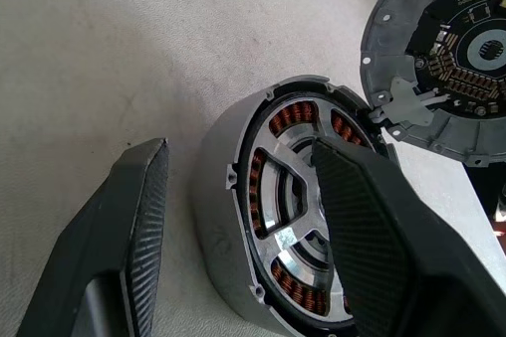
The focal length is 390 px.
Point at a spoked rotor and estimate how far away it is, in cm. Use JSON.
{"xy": [291, 218], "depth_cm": 12.8}
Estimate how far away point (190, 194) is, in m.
0.135
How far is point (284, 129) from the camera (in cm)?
13.9
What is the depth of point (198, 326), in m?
0.113
